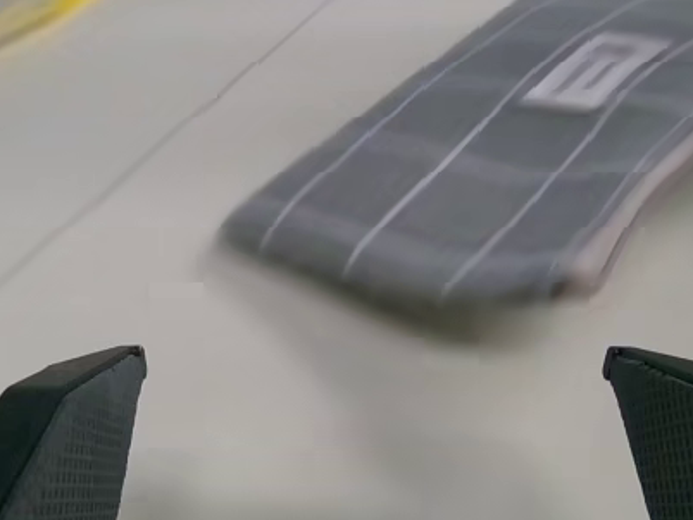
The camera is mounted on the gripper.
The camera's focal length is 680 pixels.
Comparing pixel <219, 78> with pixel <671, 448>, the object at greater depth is pixel <219, 78>.
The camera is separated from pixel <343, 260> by 19.7 cm.
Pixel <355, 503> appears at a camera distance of 14.2 cm.
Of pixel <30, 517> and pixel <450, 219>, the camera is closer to pixel <30, 517>.
